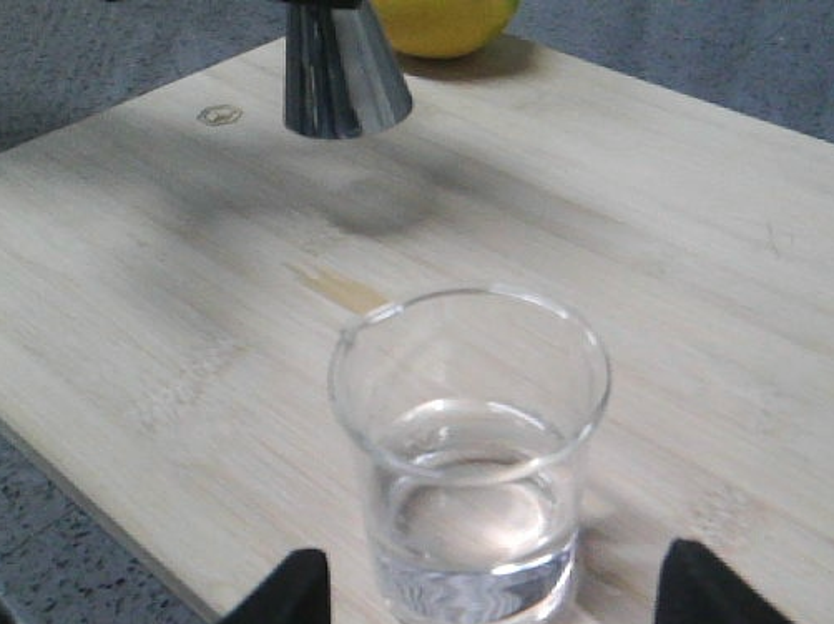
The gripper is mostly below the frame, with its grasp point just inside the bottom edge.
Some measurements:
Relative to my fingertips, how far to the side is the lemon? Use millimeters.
left 29 mm
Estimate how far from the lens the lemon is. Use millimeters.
336 mm
